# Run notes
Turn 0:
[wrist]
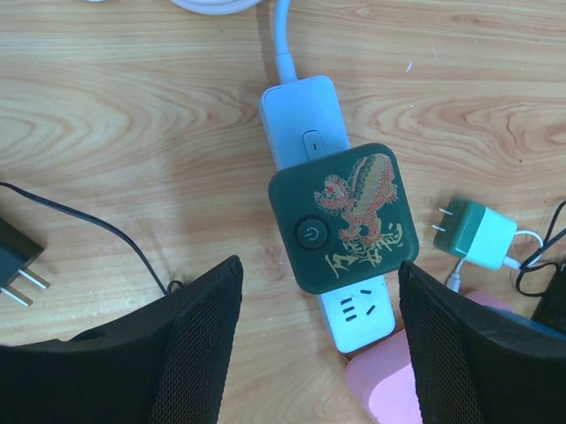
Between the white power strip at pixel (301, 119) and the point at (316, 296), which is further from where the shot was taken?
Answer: point at (316, 296)
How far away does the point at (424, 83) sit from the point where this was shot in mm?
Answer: 260
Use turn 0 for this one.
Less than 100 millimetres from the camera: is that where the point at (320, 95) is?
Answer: no
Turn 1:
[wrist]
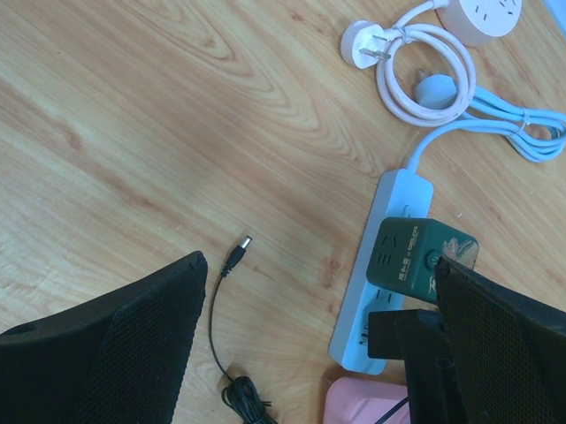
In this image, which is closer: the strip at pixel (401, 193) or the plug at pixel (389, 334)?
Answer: plug
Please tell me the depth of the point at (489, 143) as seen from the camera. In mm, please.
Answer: 400
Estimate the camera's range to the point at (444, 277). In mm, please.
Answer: 134
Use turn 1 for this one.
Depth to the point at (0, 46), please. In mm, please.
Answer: 238
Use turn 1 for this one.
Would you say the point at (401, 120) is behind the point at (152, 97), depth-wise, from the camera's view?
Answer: yes
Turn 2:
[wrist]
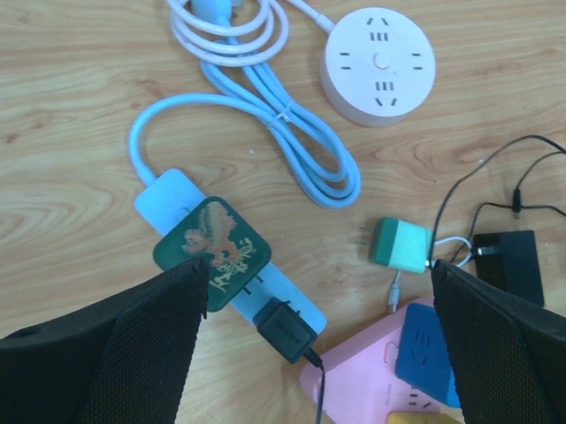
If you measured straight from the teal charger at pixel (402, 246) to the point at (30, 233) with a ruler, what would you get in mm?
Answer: 296
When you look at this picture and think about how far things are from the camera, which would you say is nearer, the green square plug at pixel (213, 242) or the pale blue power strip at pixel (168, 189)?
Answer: green square plug
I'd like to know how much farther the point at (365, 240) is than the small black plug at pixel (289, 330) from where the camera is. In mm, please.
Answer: 89
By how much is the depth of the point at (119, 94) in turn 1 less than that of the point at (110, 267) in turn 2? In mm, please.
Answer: 56
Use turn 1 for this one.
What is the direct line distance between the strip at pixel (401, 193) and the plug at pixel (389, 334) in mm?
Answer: 117
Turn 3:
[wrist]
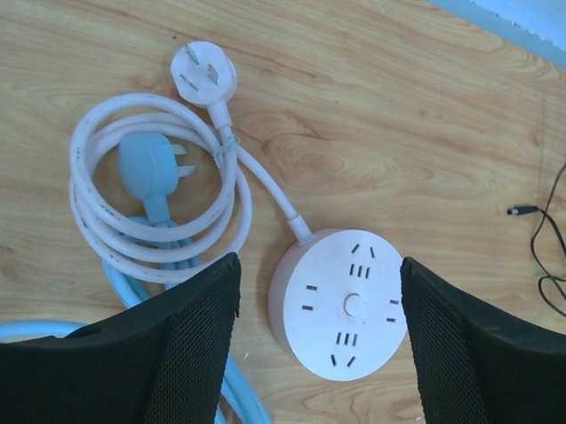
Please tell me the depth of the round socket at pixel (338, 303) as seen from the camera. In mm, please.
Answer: 246
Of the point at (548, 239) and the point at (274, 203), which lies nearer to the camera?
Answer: point at (274, 203)
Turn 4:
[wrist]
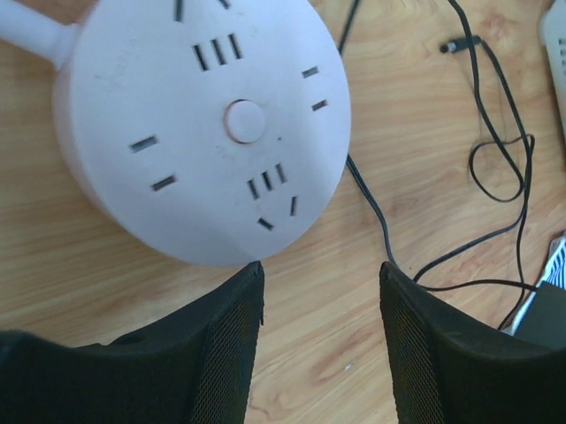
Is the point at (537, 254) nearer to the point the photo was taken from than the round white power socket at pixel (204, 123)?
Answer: no
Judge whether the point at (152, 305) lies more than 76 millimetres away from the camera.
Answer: yes
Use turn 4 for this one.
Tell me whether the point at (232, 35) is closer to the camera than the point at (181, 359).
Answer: no
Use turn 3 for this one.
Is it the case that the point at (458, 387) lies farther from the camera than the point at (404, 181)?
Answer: no
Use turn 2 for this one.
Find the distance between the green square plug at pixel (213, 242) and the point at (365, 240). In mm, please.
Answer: 151
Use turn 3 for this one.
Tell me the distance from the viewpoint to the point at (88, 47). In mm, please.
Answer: 226
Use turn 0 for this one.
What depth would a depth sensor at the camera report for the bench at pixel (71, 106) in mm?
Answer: 221
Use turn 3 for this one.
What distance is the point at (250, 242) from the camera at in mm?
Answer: 256
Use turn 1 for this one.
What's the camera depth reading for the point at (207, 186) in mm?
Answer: 283
